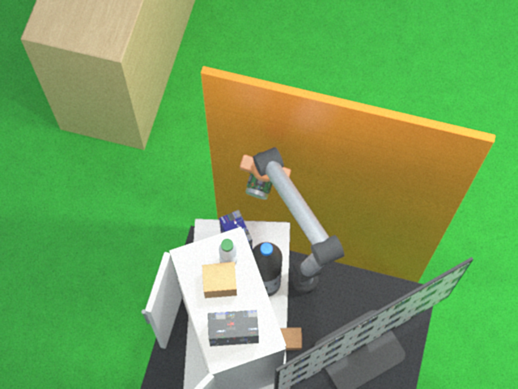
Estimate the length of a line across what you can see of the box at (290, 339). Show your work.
Real size ≈ 5.9 cm
Edge pixels: (290, 328), (290, 349)
Apparent size = 349 - 328 = 21 px
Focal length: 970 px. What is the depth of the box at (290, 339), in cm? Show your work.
Distance = focal length × real size / apparent size = 970 × 5.9 / 21 = 272.5 cm
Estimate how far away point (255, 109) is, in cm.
259.6
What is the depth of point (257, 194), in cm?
271.4
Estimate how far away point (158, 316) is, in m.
2.466
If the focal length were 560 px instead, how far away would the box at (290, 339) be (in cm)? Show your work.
Distance = focal length × real size / apparent size = 560 × 5.9 / 21 = 157.3 cm
